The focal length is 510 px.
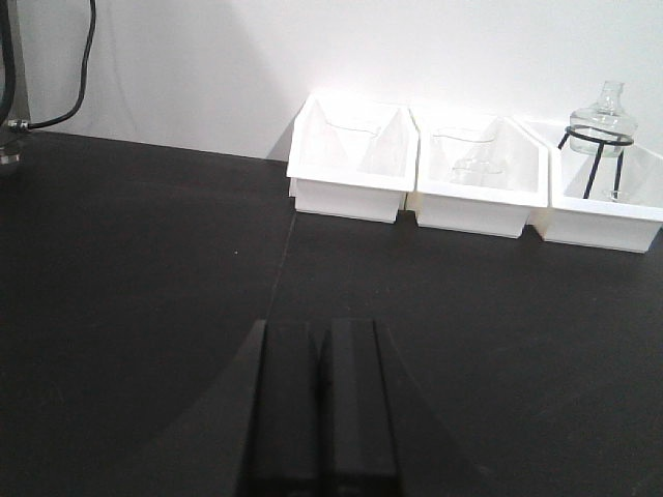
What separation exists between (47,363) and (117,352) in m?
0.046

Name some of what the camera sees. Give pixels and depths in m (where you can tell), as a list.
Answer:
- black cable (84, 62)
- white wall (208, 72): 0.803 m
- clear glass flask (603, 116)

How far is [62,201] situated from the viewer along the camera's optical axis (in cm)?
61.8

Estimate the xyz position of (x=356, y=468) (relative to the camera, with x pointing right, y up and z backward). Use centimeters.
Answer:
(0.5, -3.3, -7.1)

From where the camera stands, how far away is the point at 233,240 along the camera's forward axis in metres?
0.569

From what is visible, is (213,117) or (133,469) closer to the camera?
(133,469)

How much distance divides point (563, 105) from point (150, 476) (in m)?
0.855

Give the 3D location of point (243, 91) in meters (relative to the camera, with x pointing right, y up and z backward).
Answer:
(-0.117, 0.213, -0.813)

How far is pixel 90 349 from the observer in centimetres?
38.3

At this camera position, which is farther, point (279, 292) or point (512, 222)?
point (512, 222)

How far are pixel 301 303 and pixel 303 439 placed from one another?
390mm

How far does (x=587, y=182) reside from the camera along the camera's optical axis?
2.130ft

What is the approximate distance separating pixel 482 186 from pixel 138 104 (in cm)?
54.8

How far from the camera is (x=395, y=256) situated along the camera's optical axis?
0.574m

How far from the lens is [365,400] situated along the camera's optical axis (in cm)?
8.5

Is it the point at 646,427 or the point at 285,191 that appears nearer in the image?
the point at 646,427

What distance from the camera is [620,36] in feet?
2.435

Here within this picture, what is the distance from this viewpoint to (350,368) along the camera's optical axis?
0.094 metres
